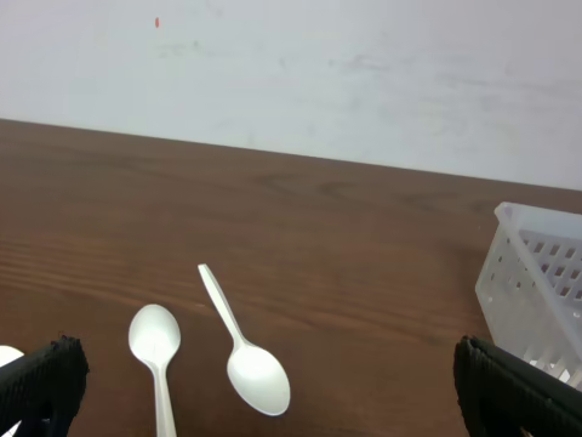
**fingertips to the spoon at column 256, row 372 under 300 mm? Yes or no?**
yes

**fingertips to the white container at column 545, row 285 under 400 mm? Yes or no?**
yes

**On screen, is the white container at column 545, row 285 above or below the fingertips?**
above

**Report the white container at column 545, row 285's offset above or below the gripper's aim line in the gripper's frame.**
down by 79 mm

